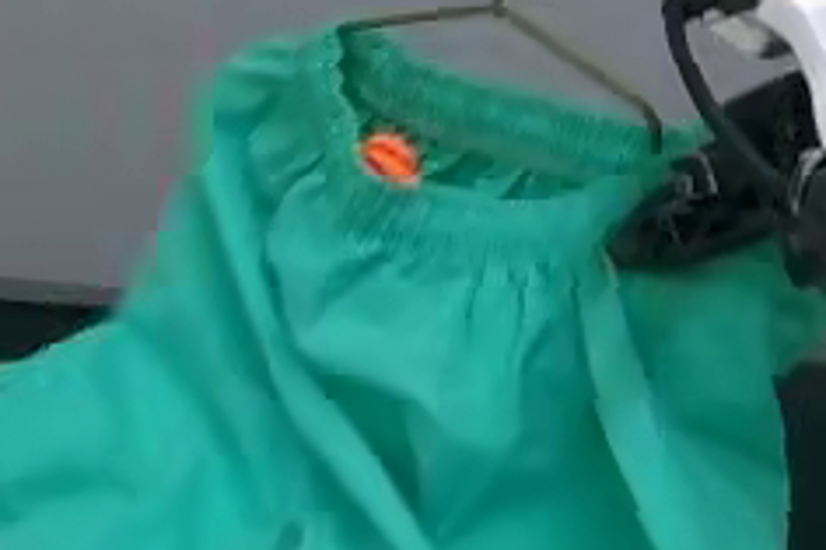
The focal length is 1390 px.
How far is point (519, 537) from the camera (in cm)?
48.6
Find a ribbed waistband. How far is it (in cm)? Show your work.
Pixel: (365, 85)
Edges: (312, 114), (621, 216)
Span in the image = √((621 − 312)² + (216 − 114)²) = 325 px
Actual span ≈ 11.9 cm
Distance from the camera = focal length × actual span ÷ span in the image = 1390 × 11.9 ÷ 325 = 50.9 cm
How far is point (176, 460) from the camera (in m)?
0.531
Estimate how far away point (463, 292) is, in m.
0.507
